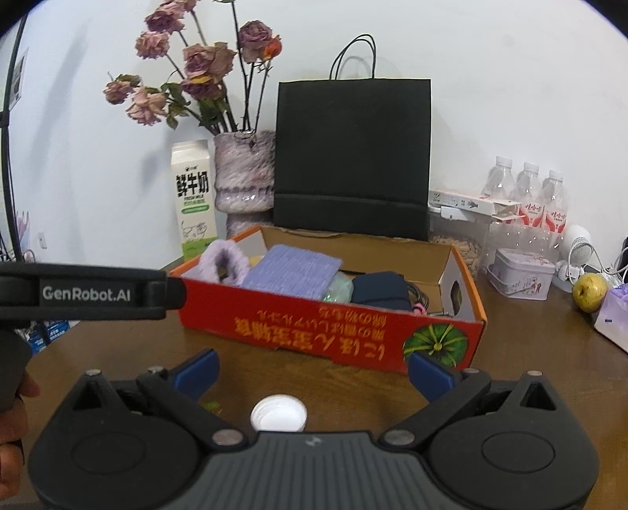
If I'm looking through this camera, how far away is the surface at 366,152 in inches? The distance from the camera to the surface at 366,152 is 16.1 inches.
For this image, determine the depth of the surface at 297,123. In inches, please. In camera coordinates, the surface at 297,123 has a depth of 16.6 inches.
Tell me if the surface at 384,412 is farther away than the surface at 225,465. Yep
